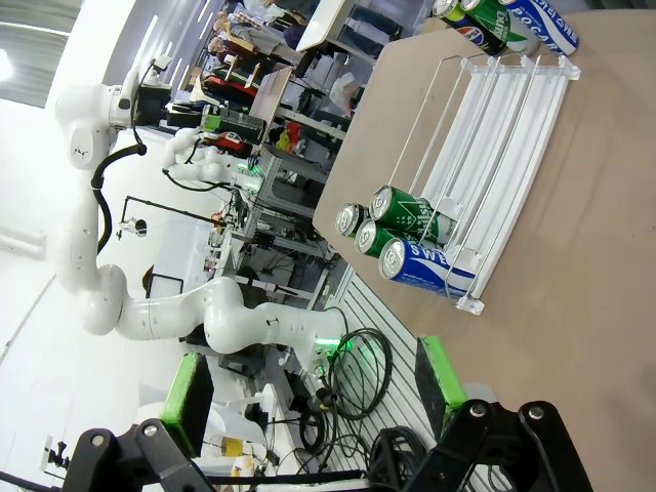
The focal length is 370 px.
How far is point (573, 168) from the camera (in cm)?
38.6
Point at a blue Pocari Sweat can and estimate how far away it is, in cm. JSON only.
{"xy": [408, 263], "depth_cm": 43.4}
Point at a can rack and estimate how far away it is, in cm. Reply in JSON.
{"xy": [493, 149], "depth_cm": 51.3}
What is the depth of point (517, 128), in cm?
47.7
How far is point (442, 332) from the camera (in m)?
0.537
